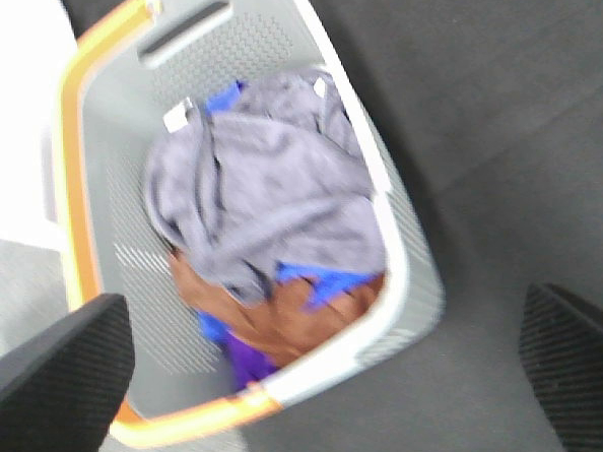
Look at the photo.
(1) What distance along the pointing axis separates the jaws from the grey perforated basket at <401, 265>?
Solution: 15.9 centimeters
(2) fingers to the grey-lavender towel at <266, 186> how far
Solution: 41.0 centimeters
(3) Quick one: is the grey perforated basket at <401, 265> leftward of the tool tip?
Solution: No
